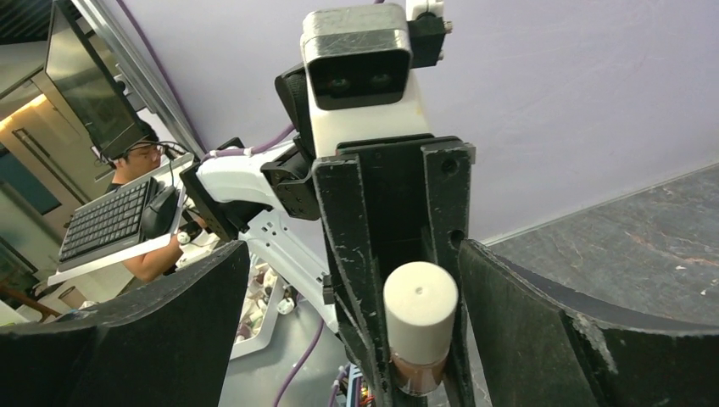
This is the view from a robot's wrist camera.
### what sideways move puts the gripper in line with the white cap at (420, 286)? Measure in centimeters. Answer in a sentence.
It's 2.2 cm to the right.

